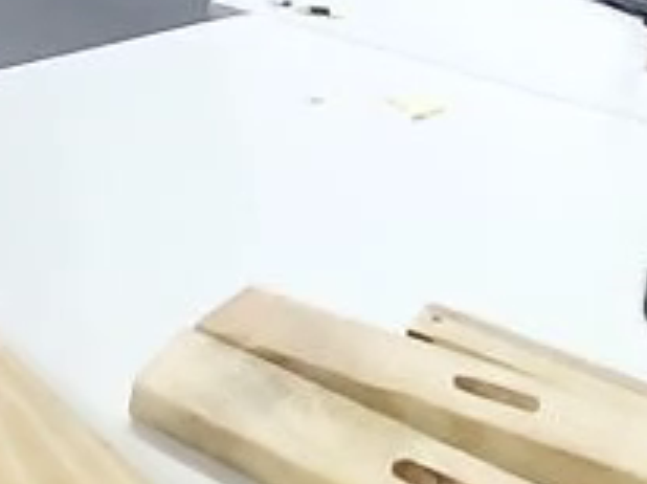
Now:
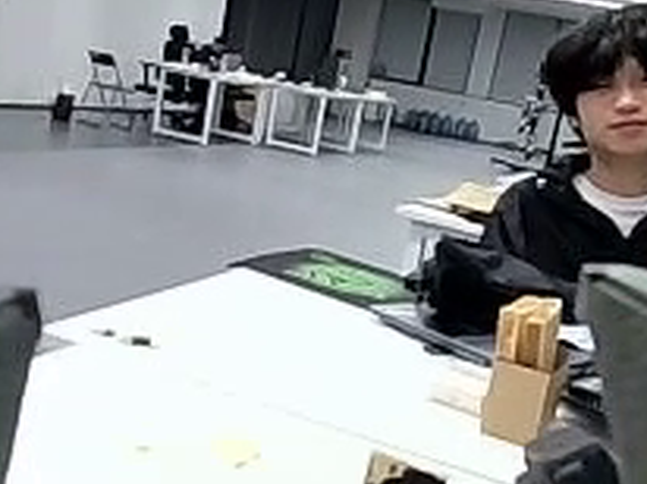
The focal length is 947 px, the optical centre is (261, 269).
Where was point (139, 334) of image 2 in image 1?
[318, 5]
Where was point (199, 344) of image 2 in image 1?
[385, 16]
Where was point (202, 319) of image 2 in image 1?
out of view
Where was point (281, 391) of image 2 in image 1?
[473, 59]
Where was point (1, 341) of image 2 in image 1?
on the gripper
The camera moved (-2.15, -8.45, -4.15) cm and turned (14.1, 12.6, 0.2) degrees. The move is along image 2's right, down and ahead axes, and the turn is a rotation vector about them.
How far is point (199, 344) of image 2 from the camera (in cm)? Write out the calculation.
In image 1: (385, 16)
Lens distortion: small
Without the rotation = (385, 16) rotated by (-14.1, -12.6, -0.2) degrees = (174, 256)
Disparity in y = 256 - 344 = -88 px
Pixels from centre = 256 - 269 = -13 px
Depth = (focal length × move down - pixels from centre × move ahead) / disparity = (947 × (-8.45) - (-13) × (-4.15)) / (-88) = (-8002.15 - 53.95) / (-88) = -8056.1 / (-88) = 91.5 cm
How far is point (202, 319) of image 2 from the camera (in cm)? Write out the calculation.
In image 1: out of view, so can't triangulate
Estimated depth ≈ 101.2 cm
